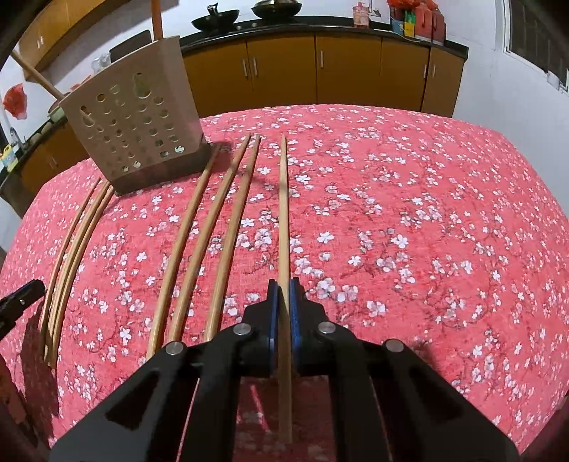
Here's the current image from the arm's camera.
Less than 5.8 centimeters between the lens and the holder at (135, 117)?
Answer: no
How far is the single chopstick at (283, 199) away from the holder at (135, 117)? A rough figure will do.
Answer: about 16 centimeters
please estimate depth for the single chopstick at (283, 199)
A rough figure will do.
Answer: about 17 centimeters
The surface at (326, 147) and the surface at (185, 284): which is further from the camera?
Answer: the surface at (326, 147)
